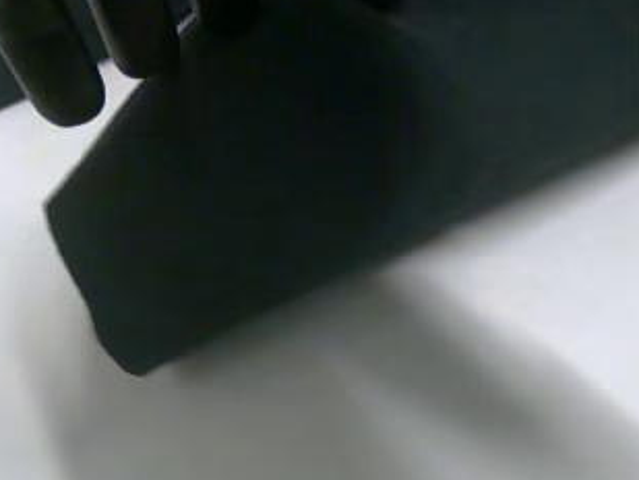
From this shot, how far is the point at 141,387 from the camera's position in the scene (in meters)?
0.191

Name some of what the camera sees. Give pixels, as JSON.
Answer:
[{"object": "shorts", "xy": [282, 185]}]

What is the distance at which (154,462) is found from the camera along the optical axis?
175 mm

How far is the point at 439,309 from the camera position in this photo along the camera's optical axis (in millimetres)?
187

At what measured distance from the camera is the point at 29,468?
18.2 centimetres

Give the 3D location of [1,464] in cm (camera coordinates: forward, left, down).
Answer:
(18.4, 7.1, 5.0)

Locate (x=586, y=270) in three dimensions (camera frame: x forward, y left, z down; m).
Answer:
(0.186, -0.062, 0.007)

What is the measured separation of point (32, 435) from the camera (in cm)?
18.8

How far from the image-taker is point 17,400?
0.197 meters

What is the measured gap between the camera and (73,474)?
0.584 ft

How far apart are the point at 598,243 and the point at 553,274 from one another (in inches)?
0.57

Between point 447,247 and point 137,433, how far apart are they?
0.277ft

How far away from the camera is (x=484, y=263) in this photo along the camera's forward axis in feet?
0.634

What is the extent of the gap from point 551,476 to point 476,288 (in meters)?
0.049
